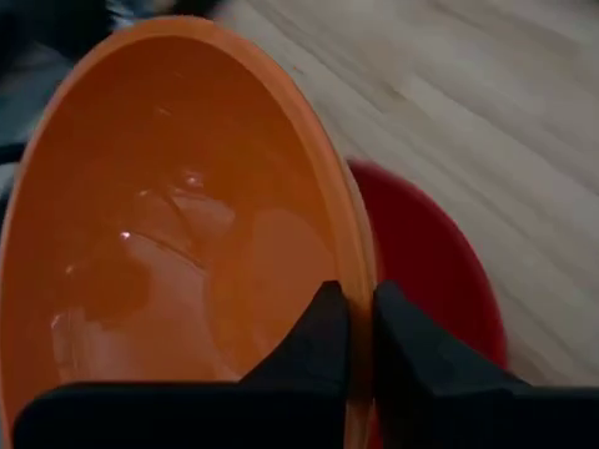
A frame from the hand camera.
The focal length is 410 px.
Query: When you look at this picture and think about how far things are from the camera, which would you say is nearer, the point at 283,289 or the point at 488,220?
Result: The point at 283,289.
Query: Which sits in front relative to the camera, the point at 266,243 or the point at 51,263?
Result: The point at 266,243.
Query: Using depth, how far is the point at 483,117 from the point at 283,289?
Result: Approximately 26.9 cm.
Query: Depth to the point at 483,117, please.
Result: Approximately 34.6 cm.
